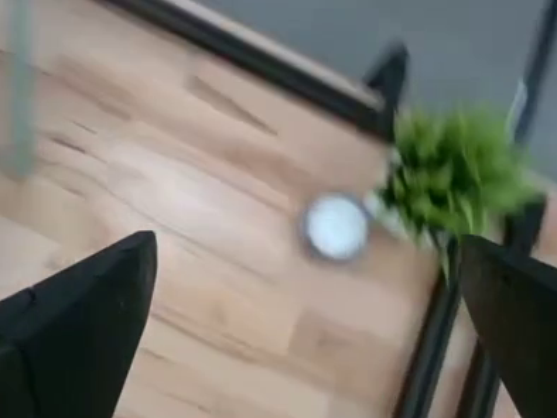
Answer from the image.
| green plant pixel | 457,172 |
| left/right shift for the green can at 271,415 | no green can in view |
